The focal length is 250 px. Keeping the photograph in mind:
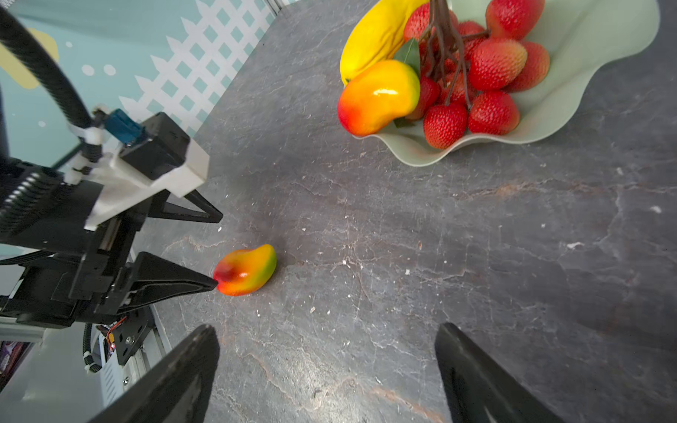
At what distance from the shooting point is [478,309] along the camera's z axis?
0.195 meters

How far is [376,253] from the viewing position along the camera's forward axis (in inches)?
9.91

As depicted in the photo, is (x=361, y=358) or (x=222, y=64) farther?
(x=222, y=64)

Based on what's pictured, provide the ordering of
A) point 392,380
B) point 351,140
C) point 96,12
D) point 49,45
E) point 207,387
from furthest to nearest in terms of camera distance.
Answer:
point 96,12
point 49,45
point 351,140
point 392,380
point 207,387

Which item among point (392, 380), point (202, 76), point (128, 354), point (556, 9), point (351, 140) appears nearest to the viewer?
point (392, 380)

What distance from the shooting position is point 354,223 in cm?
27.9

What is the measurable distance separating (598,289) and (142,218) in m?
0.340

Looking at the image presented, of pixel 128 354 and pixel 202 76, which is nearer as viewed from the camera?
pixel 128 354

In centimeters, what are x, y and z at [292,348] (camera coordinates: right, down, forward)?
(-4.6, 12.7, 25.1)

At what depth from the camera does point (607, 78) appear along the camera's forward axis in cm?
21.6

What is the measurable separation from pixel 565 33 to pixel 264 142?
0.397 meters

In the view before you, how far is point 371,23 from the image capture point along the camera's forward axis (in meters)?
0.246

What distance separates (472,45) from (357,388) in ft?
0.935

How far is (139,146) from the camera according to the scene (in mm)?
150

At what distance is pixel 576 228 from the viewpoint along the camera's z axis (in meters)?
0.187

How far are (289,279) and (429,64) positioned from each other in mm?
248

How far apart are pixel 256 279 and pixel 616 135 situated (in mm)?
334

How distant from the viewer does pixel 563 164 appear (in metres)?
0.206

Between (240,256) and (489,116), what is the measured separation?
28.0cm

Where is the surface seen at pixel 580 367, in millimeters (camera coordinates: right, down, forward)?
(145, 87, 160)

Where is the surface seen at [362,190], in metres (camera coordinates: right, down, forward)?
(0.027, -0.023, 0.292)

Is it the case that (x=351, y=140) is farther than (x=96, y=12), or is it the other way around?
(x=96, y=12)

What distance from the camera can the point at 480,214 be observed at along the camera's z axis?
0.727ft
